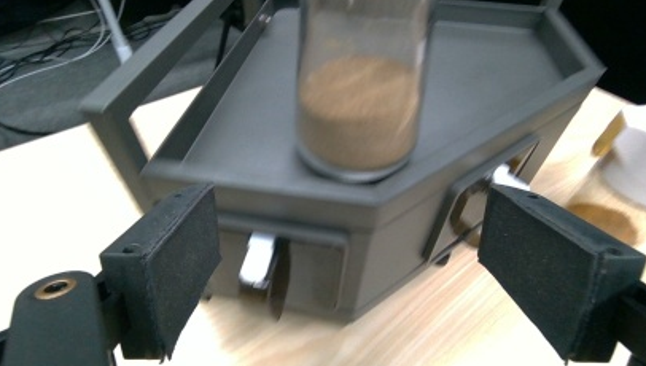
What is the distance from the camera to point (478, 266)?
0.272 metres

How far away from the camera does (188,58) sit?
210.4 centimetres

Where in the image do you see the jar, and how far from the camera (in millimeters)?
(360, 91), 160 millimeters

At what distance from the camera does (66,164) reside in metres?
0.330

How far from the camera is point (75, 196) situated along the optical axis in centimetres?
30.2

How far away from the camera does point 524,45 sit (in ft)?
0.979

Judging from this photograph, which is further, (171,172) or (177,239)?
(171,172)

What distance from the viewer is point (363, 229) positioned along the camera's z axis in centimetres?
15.5

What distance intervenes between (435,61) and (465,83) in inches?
1.33

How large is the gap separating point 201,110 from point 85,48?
2472 millimetres

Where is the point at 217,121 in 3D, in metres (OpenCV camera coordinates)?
(-0.069, -0.040, 0.225)

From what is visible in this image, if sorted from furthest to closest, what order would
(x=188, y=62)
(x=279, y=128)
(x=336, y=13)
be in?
1. (x=188, y=62)
2. (x=279, y=128)
3. (x=336, y=13)

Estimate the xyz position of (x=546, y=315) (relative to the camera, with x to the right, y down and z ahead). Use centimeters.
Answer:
(4.9, 2.9, 7.6)

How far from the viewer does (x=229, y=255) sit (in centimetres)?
18.5

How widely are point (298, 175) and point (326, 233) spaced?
0.050 metres

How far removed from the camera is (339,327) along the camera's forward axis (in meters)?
0.234

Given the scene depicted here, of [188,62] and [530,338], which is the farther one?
[188,62]

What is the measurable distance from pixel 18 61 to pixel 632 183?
269.5 centimetres
